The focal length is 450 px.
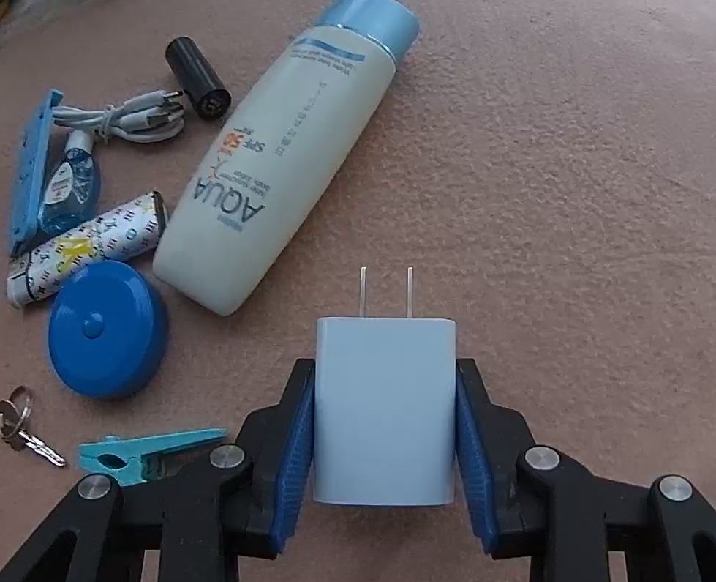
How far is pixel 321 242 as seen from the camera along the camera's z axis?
0.517ft

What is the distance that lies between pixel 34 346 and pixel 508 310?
0.609 ft

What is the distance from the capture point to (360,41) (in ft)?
0.502

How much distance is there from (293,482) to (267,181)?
0.093m

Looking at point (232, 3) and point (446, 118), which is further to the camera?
point (232, 3)

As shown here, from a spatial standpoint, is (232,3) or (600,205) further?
(232,3)

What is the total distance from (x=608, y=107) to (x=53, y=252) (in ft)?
0.813

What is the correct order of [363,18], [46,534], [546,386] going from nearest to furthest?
[46,534] < [546,386] < [363,18]

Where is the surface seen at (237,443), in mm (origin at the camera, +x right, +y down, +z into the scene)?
(-26, 32, 90)

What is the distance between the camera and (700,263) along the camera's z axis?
0.143 m

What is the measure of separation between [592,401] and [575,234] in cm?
6.1

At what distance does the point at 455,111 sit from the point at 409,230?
5.9 centimetres

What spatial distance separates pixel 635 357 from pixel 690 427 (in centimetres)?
3.6

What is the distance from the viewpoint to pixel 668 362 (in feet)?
0.433

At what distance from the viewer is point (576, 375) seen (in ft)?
0.443

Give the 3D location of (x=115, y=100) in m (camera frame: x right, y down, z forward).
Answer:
(-0.126, -0.094, 0.193)

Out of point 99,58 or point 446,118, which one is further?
point 99,58

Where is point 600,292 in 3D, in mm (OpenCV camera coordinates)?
(85, 2, 144)

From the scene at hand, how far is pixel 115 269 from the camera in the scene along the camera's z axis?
0.476 ft

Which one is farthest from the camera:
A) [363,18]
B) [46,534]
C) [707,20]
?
[707,20]

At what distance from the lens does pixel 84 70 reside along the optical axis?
0.205 m

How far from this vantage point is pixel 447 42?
7.39 inches

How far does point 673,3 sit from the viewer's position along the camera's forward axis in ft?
0.656
